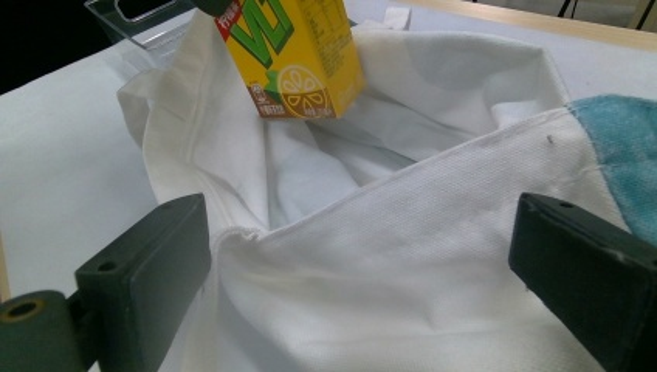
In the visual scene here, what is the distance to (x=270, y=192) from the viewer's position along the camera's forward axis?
246mm

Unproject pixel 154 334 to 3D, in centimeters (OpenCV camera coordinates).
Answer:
(-3.4, 2.9, 6.6)

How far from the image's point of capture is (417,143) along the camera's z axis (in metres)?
0.243

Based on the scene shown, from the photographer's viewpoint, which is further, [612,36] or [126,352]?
[612,36]

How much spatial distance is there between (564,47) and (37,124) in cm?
60.0

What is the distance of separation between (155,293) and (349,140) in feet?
0.726

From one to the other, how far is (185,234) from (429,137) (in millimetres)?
196

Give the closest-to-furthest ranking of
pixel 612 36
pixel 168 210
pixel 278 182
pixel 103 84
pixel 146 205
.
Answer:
pixel 168 210 < pixel 278 182 < pixel 146 205 < pixel 612 36 < pixel 103 84

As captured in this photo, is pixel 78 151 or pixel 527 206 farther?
pixel 78 151

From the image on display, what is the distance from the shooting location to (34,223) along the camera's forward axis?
0.298 metres

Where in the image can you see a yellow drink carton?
(290, 59)

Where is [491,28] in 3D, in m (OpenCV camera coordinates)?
(0.178, -0.171, 0.364)

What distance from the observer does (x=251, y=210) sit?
0.238 metres

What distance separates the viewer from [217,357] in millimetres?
191

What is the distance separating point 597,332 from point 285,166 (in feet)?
0.704

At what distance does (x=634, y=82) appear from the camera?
0.267 metres

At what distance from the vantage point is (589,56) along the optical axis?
0.300 m

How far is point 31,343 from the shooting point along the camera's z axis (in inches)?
1.87
